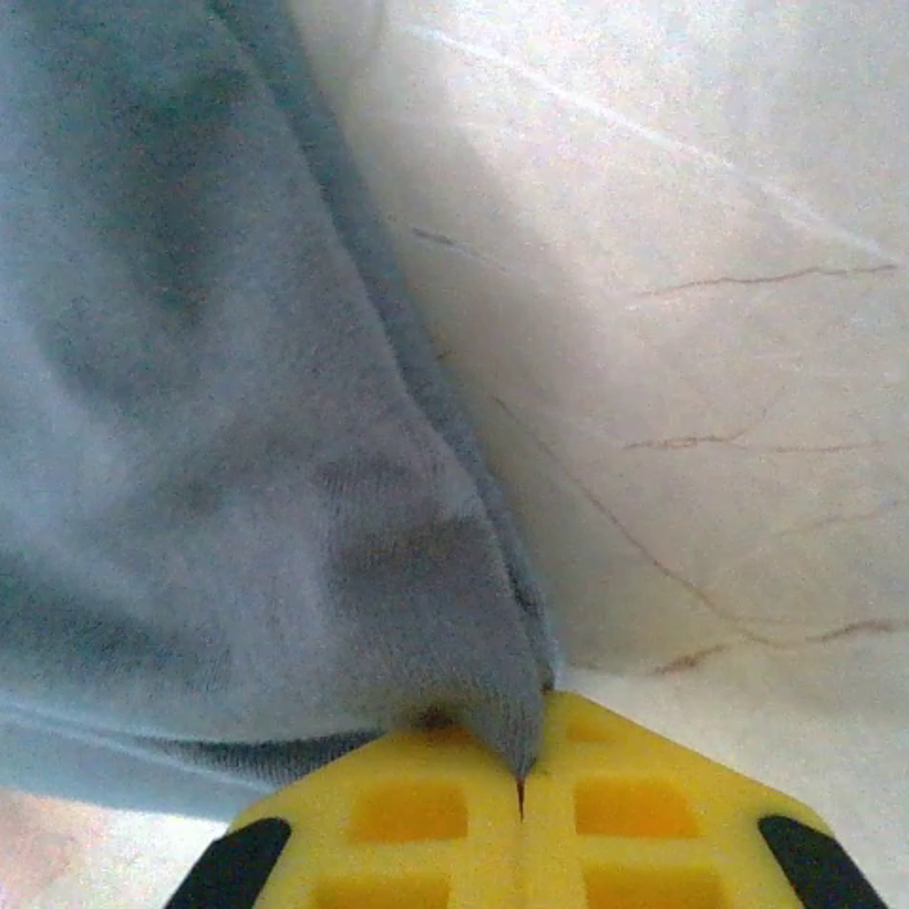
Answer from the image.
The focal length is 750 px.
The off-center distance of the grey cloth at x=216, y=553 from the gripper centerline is 4.1 cm left.
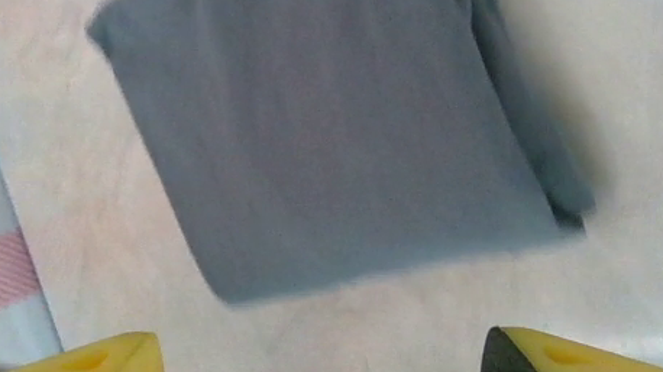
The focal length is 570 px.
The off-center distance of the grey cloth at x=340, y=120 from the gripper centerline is 1.0 cm right.
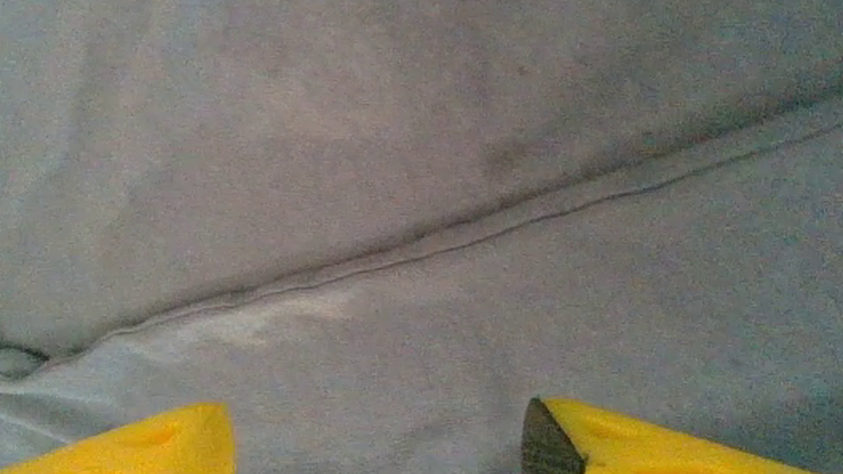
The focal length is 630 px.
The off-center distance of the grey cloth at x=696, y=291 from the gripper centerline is 7.6 cm right.
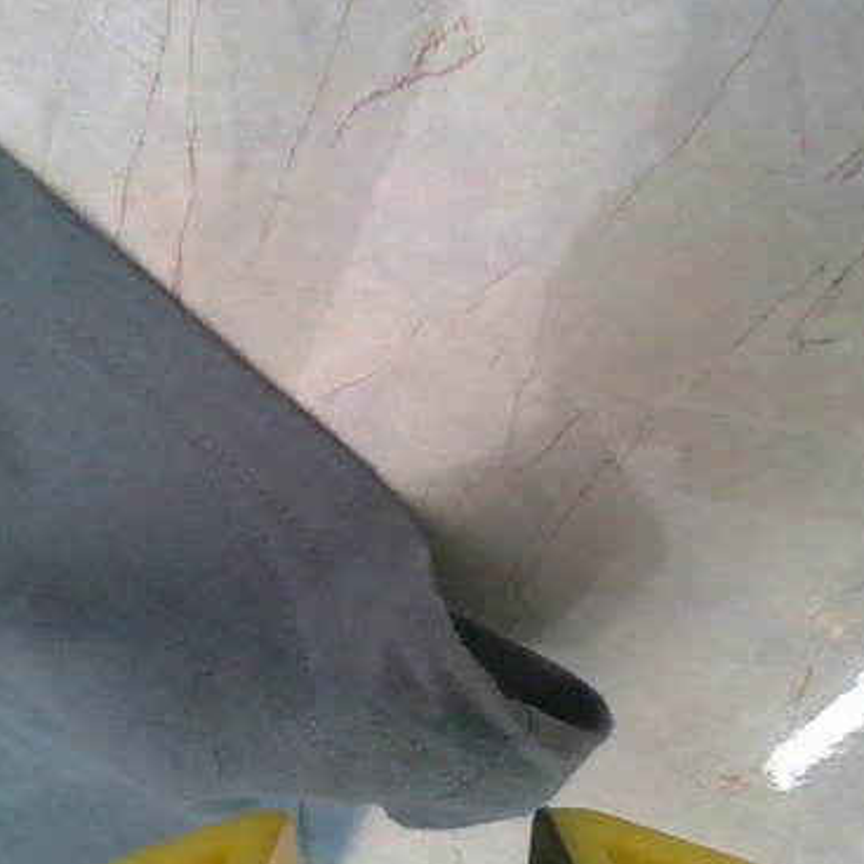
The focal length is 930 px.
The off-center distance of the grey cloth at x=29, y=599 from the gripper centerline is 6.7 cm left.
